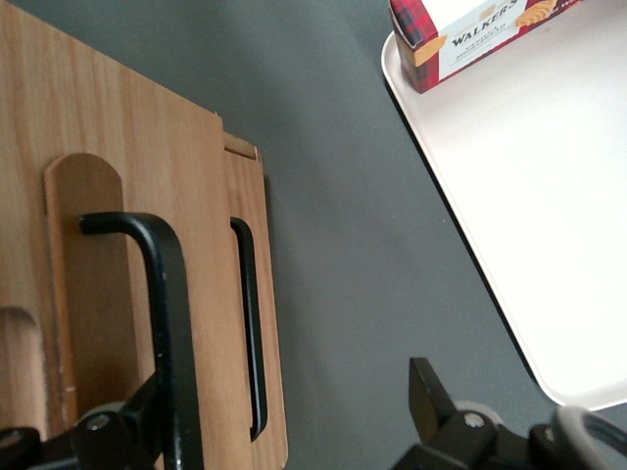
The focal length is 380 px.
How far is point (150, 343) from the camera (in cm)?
16.2
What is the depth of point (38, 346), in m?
0.12
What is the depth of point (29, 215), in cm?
12.7
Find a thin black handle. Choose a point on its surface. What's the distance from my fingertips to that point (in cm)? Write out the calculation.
Where the fingertips would meet: pixel (294, 365), depth ~ 15.5 cm
Thin black handle: pixel (240, 227), depth ~ 27.5 cm
Ahead = object depth - fingertip depth = 27.5 - 15.5 = 12.0 cm
Right of the fingertips ~ -4.7 cm
Down from the fingertips ~ -5.9 cm
Distance = sqrt(ahead**2 + right**2 + down**2) = sqrt(12.0**2 + (-4.7)**2 + (-5.9)**2) = 14.2 cm
